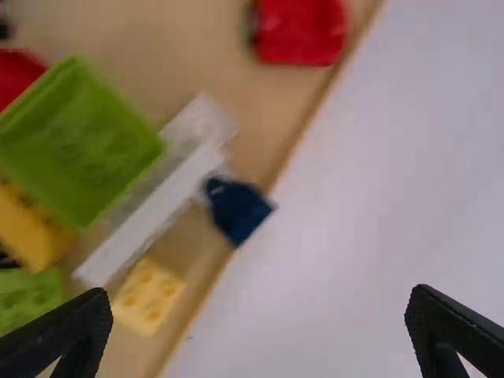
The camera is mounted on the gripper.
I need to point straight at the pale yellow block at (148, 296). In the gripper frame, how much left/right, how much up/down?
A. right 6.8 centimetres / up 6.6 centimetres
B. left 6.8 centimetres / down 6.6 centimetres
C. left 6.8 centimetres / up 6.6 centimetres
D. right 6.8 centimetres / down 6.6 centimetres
B
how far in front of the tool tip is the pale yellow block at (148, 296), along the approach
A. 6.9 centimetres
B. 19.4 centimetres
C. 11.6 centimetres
A
